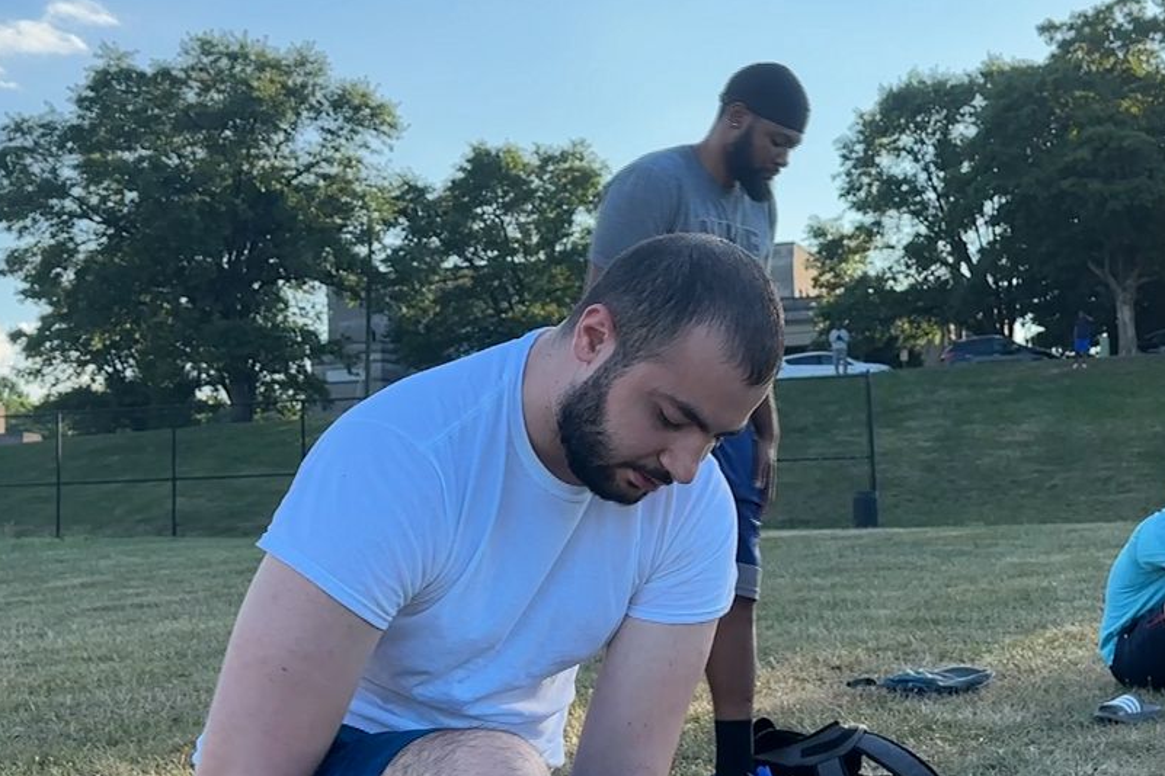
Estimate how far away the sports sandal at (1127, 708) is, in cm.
426.2
